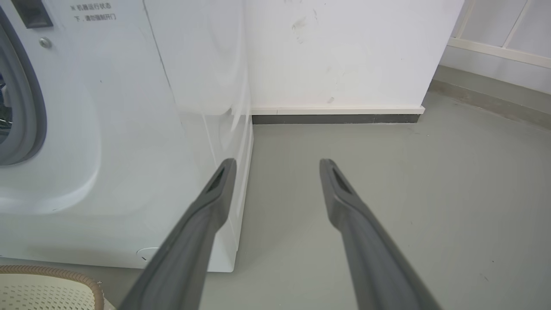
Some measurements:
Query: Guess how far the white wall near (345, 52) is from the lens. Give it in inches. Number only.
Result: 28.3
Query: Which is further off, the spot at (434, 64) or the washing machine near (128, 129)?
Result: spot at (434, 64)
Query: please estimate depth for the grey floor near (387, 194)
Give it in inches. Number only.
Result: 24.3
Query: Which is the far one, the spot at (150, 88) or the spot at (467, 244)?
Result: spot at (467, 244)
